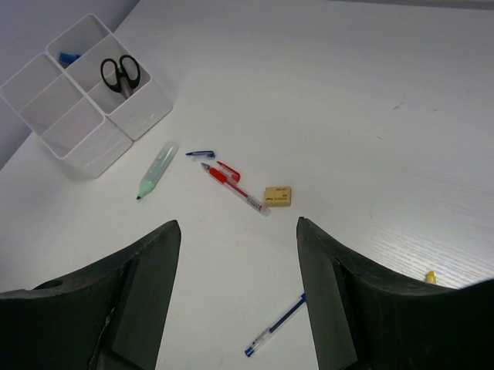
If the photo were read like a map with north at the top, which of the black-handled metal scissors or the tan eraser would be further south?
the tan eraser
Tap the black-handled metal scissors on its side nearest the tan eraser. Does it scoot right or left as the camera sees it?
left
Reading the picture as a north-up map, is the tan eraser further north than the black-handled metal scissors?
no
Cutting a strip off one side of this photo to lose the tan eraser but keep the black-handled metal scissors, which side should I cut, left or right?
right
